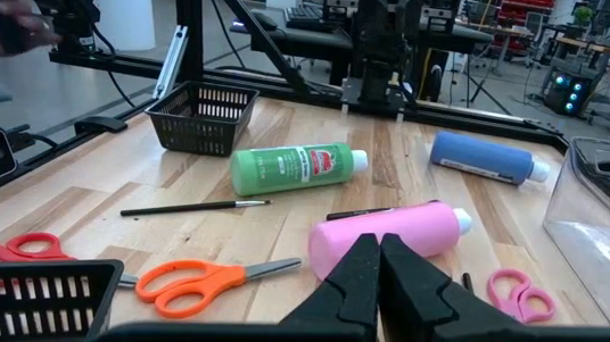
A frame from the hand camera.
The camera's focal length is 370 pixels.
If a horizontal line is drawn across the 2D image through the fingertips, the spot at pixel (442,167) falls above it.
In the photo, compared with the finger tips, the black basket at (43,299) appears lower.
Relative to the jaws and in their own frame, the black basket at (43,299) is 19.0 cm left, 8.5 cm down and 8.6 cm forward.
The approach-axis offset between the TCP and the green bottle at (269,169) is 27.5 cm.
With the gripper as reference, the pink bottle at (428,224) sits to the right.
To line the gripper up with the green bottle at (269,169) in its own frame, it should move 8.7 cm left and 6.5 cm down.
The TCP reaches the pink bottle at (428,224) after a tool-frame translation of 6.7 cm right, 9.3 cm down and 20.4 cm forward.
